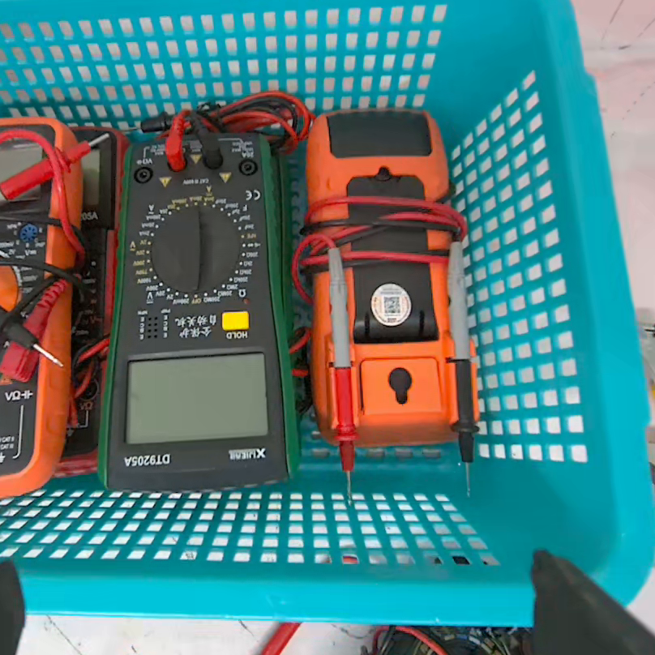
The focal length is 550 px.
Operator: If you swept your gaze across the photo from one side edge to the other, which edge, left or right, should you start from to reach the green multimeter as early as possible?
a: left b: right
Robot: a
Operator: Would it be wrong to call the basket at <447, 35> the larger one compared with the green multimeter?
a: yes b: no
Robot: b
